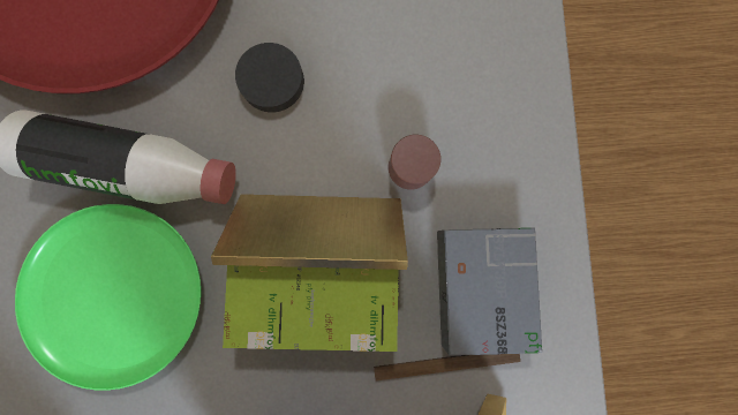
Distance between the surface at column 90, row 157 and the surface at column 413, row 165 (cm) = 21
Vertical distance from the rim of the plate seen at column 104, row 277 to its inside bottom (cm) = 1
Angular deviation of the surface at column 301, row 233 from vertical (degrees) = 39
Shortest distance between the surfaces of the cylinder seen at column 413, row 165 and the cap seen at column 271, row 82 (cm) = 8
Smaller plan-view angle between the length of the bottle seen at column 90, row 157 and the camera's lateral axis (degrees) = 11
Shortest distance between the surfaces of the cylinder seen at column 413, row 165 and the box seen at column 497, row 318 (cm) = 4
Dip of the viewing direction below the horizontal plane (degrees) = 85
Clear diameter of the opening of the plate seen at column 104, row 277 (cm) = 13
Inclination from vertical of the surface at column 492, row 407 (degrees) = 0
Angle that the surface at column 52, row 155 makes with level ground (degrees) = 14
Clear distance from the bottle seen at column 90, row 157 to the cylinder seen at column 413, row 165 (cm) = 11
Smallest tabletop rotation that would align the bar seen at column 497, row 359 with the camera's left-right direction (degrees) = 7
